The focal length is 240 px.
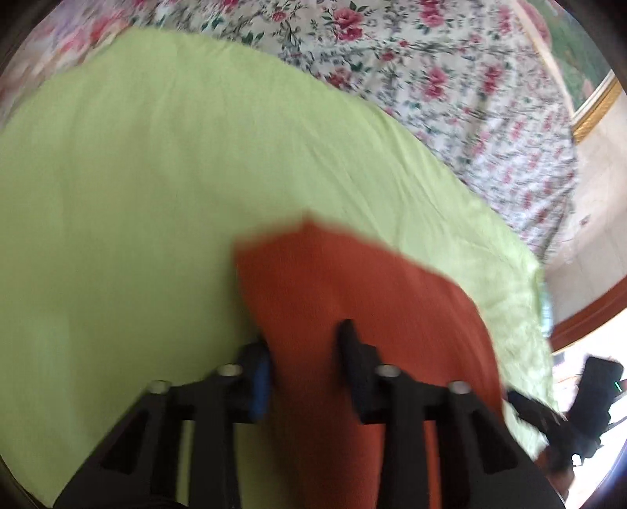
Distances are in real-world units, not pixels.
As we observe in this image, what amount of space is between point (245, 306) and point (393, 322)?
0.086 m

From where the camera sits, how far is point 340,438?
84 millimetres

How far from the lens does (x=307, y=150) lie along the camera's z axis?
0.194 m

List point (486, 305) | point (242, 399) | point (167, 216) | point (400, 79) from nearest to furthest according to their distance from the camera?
point (242, 399) → point (167, 216) → point (400, 79) → point (486, 305)

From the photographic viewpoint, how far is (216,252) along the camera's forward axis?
13.0cm

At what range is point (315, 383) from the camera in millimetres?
98

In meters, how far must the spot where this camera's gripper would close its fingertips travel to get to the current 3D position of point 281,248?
0.047

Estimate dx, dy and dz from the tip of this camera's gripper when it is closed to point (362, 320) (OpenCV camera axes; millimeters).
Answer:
(30, -4, 1)

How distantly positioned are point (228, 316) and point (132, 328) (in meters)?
0.052

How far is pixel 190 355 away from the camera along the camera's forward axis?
0.342 feet

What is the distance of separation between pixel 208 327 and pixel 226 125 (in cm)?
15.0

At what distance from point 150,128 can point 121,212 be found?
72mm

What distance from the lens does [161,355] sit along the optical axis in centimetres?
9.6

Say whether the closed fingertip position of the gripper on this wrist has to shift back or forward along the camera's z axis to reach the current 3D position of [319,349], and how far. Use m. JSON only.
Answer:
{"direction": "back", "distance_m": 0.023}

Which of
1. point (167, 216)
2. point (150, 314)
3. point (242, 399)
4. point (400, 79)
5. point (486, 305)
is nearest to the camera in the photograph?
point (242, 399)

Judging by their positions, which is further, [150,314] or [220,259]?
[220,259]

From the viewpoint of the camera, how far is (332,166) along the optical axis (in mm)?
202

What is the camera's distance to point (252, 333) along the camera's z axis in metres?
0.126

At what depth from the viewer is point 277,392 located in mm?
102

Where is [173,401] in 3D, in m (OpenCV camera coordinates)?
(-0.046, 0.046, 0.063)

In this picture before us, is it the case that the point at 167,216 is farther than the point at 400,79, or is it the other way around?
the point at 400,79

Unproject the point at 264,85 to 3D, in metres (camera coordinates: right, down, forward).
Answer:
(-0.044, -0.176, 0.188)

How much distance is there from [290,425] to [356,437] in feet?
0.104

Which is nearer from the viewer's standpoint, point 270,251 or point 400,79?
point 270,251

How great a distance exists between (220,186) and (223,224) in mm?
29

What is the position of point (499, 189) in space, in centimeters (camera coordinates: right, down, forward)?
(40.5, -16.1, 38.4)

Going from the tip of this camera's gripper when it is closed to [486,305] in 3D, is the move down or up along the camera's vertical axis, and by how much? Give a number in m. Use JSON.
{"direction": "down", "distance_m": 0.029}
